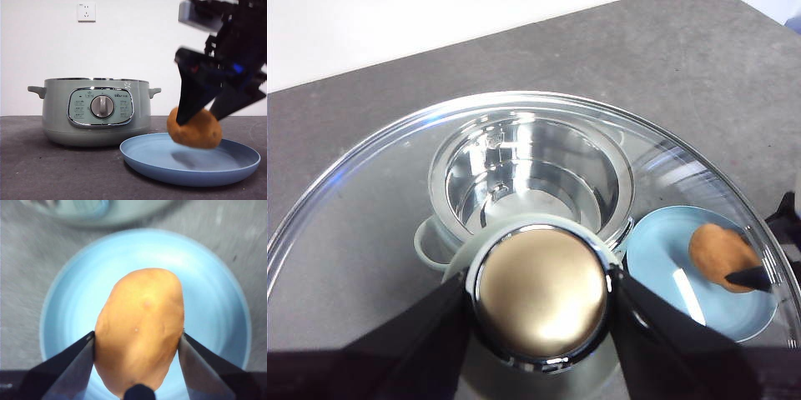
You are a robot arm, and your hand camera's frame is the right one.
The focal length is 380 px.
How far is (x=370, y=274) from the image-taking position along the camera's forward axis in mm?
505

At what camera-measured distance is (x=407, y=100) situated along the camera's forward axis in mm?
715

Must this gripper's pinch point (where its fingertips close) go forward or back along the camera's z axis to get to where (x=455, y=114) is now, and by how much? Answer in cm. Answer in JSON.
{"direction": "forward", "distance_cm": 8.2}

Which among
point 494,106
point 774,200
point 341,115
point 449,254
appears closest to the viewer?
point 494,106

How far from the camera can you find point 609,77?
779 mm

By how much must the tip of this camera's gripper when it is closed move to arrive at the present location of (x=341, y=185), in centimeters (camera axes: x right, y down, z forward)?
(-9.5, -3.4, 4.8)

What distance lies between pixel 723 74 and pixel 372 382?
2.939 feet

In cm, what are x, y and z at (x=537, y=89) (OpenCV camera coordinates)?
(-0.5, -21.8, 74.5)

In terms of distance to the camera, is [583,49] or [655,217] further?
[583,49]

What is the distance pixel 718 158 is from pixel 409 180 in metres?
0.519

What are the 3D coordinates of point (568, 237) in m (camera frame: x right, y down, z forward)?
(0.008, 0.011, 0.112)

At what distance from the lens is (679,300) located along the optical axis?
1.622 feet

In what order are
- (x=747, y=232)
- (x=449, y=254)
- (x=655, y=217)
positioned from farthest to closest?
1. (x=655, y=217)
2. (x=449, y=254)
3. (x=747, y=232)

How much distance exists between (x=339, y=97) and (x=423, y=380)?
0.761 m

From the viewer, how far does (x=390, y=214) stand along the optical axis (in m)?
0.564

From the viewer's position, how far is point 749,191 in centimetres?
61.7

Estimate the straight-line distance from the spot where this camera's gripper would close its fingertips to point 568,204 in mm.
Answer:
392

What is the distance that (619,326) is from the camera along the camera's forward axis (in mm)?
109

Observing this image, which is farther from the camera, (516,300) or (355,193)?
(355,193)

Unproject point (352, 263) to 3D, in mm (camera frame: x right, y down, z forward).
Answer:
(-253, 85, 514)

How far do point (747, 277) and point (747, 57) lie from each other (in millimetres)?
630

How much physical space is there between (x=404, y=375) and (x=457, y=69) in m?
0.773

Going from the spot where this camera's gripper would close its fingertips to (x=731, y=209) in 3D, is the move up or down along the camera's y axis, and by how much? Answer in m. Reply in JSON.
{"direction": "up", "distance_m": 0.022}

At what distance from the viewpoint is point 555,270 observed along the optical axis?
10.7 cm

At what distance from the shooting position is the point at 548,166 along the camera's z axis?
0.514 metres

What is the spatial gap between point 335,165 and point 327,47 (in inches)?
26.32

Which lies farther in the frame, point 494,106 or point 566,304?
point 494,106
